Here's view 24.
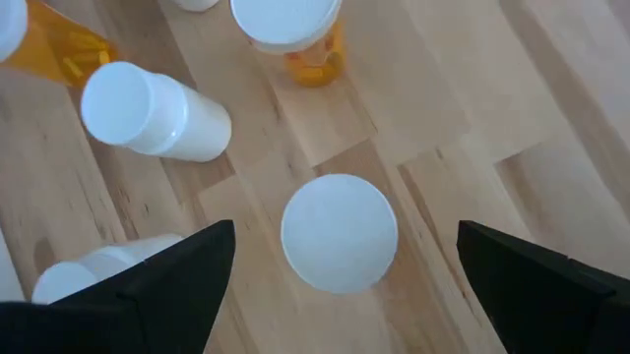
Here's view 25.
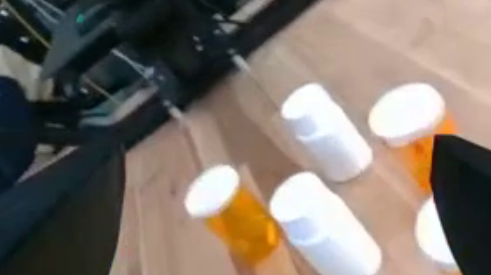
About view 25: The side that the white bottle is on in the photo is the right.
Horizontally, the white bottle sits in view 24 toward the left.
